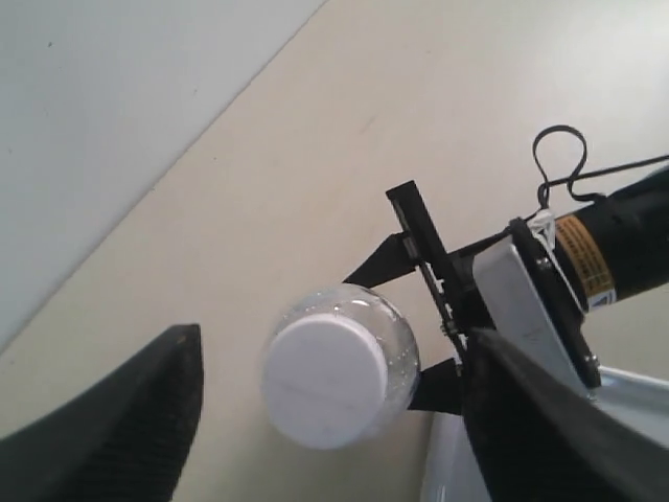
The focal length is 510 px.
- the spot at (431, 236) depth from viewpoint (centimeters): 29.9
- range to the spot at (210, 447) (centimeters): 36.4
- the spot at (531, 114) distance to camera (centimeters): 49.8
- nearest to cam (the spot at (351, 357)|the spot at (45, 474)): spot at (45, 474)
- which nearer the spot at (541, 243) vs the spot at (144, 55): spot at (541, 243)
